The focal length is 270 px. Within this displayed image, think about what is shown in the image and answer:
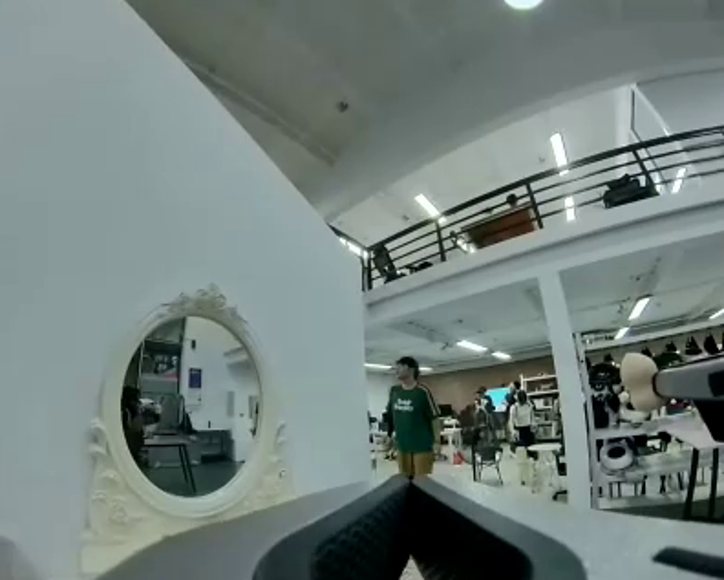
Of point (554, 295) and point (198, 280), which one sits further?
point (554, 295)

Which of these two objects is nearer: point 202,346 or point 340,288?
point 202,346

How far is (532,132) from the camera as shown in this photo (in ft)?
12.569

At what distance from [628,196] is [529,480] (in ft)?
13.455

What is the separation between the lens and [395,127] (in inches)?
166.69

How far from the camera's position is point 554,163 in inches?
166.94

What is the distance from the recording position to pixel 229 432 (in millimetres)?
817

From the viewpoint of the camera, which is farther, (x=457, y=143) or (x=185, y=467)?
(x=457, y=143)

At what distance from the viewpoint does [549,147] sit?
3989mm

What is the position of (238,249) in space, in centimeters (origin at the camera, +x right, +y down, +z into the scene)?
(-46.9, -16.1, 104.5)

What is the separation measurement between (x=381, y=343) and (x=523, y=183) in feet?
11.244

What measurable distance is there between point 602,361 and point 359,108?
4832mm

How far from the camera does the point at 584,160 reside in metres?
2.653

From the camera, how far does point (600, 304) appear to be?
128.62 inches

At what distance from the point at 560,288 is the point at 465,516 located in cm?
290.4

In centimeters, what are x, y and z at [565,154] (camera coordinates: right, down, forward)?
(347.8, -258.8, 401.7)

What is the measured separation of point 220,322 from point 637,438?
340.7 cm

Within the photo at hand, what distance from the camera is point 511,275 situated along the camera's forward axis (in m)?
2.710

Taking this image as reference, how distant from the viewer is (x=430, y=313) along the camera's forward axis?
3.742 m

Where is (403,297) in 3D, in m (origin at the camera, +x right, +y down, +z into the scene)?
(0.542, 0.090, 3.643)

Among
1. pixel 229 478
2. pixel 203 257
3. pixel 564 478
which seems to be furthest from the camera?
pixel 564 478

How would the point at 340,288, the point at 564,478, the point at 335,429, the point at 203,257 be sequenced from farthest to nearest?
the point at 564,478
the point at 340,288
the point at 335,429
the point at 203,257

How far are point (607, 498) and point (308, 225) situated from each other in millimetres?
3366
